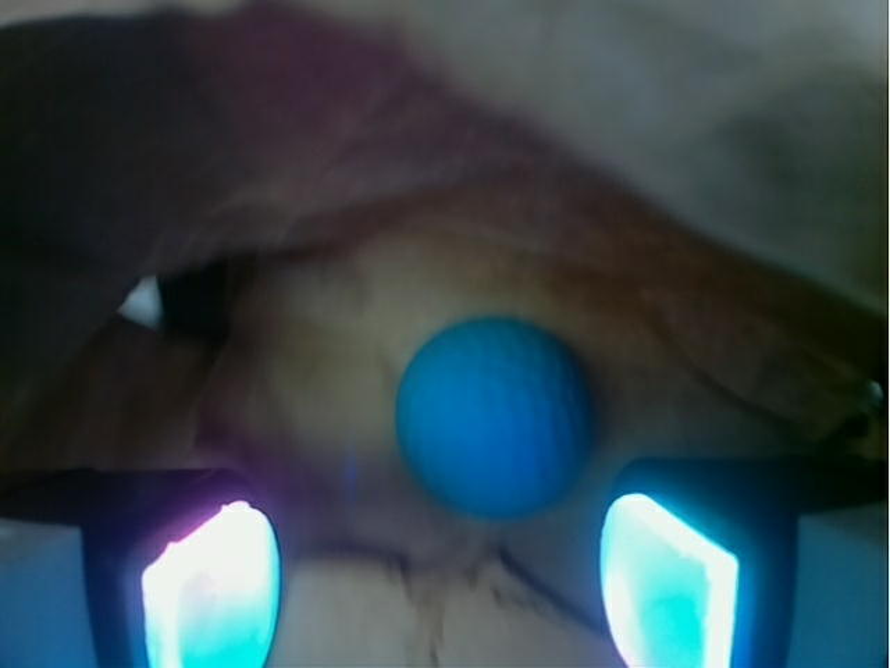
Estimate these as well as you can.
In camera coordinates, the blue ball seen at (x=494, y=419) has a depth of 8.7 cm.
The blue ball seen at (x=494, y=419) has a width of 4.0 cm.
